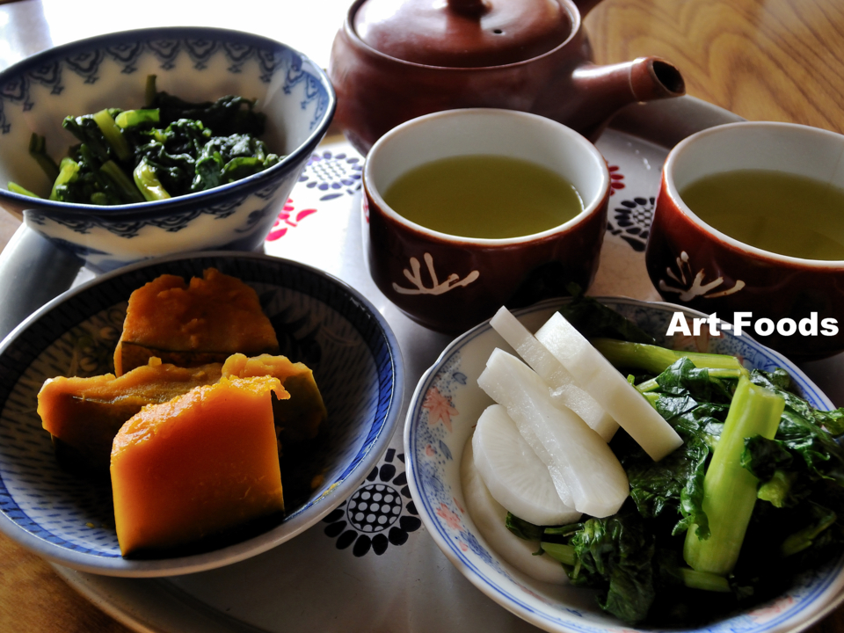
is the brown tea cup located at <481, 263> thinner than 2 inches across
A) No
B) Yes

A

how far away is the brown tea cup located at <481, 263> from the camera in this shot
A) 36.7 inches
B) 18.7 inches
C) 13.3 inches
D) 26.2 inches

C

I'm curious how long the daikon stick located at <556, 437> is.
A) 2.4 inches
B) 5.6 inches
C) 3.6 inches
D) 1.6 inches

A

